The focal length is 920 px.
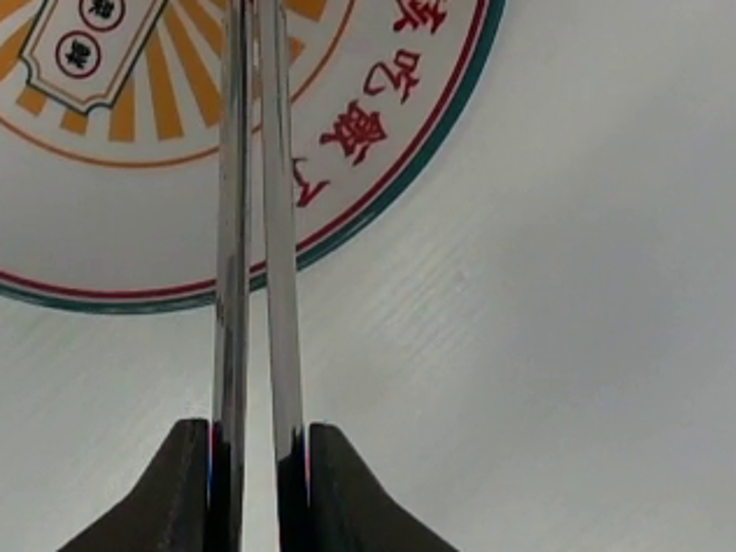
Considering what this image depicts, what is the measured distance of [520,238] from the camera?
0.27 metres

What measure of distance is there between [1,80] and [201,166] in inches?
2.35

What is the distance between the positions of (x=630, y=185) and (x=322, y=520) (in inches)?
7.38

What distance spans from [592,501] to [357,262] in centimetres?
10.1

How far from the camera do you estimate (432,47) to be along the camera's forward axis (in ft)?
0.79

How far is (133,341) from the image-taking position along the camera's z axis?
0.26 meters

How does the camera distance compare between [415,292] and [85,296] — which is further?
[415,292]

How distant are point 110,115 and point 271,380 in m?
0.09

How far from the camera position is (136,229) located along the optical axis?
0.809 feet

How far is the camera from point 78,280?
24.0 centimetres

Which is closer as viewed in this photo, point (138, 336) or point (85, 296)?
point (85, 296)

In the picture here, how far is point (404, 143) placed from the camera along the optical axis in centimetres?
24.1

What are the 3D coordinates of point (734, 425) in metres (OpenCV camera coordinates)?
(0.107, 0.044, 0.277)

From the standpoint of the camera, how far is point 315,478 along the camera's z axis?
0.393ft

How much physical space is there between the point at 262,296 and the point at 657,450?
0.411ft

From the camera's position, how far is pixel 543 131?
261mm

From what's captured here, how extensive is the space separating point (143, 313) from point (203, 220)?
0.03 meters

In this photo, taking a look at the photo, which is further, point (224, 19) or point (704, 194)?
point (704, 194)

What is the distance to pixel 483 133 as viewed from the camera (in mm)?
260

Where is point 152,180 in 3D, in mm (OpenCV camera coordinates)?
(-60, -26, 249)

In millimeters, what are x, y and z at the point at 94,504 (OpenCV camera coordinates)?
(-83, 69, 267)
